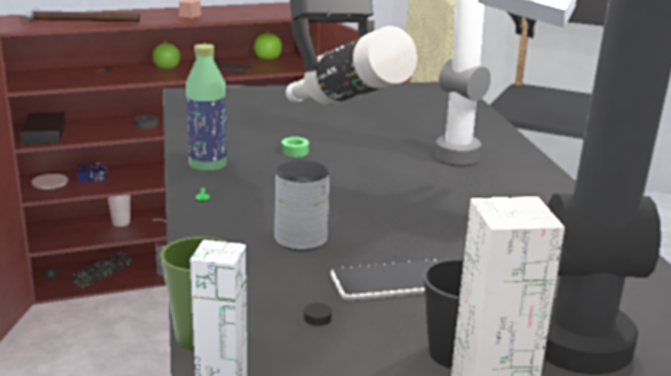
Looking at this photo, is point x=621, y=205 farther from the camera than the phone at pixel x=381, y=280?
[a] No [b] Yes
a
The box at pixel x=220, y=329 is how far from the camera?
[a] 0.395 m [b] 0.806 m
b
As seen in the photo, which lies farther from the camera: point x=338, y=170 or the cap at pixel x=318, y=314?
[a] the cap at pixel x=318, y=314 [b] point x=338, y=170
b
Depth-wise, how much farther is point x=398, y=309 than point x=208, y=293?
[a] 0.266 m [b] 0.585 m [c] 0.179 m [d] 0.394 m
a
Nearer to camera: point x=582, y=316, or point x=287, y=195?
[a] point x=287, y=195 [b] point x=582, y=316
b
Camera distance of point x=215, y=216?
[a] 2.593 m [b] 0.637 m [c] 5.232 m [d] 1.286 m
d
